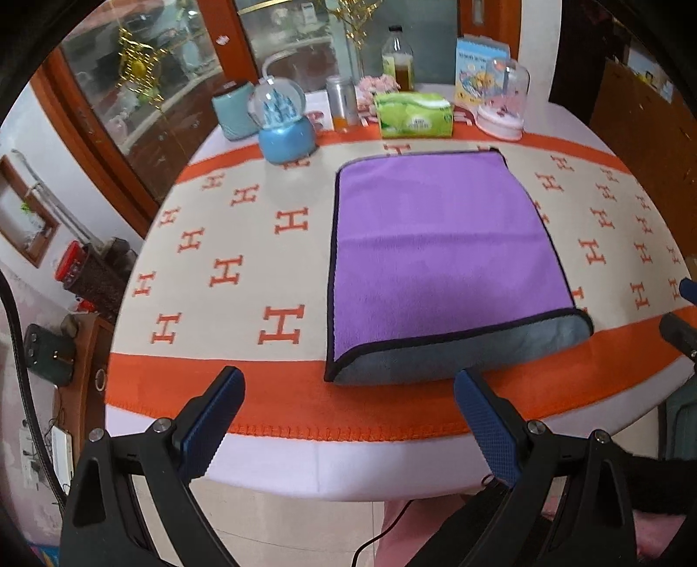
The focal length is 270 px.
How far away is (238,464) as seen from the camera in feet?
0.710

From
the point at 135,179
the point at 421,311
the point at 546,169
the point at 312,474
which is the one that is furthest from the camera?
the point at 135,179

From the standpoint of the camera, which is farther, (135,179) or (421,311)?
(135,179)

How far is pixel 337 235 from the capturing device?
0.322 m

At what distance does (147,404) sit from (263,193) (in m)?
0.357

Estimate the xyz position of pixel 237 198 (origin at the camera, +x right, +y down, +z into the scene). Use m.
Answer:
(-0.183, -0.162, 0.400)

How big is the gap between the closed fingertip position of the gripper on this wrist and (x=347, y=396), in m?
0.123

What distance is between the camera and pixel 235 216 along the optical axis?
37.8cm

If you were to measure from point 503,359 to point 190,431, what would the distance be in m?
0.250

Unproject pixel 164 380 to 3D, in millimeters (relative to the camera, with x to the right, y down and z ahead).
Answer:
(-228, 106, 266)

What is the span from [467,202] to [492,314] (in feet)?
0.539

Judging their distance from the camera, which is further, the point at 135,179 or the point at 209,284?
the point at 135,179

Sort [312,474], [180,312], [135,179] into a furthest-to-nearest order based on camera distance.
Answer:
[135,179]
[180,312]
[312,474]

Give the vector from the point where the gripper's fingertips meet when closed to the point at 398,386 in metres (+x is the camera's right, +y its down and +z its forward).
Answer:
(0.048, 0.049, 0.106)

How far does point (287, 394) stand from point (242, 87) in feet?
1.958

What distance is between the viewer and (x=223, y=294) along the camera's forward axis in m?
0.312

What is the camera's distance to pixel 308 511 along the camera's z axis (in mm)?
691

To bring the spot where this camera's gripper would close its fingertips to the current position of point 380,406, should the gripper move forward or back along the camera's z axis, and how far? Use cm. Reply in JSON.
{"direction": "forward", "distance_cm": 9.9}

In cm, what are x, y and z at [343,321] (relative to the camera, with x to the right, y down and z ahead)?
(-0.3, 2.6, 26.8)

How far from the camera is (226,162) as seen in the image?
473 millimetres

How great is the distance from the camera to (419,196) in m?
0.336

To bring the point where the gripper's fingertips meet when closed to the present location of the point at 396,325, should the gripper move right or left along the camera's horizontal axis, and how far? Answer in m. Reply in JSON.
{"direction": "right", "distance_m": 0.049}

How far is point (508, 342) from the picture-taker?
0.719ft

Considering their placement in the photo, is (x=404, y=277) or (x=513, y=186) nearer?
(x=404, y=277)

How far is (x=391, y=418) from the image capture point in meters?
0.223

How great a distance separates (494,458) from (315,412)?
7.50 inches

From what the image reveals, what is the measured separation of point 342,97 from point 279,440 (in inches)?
20.93
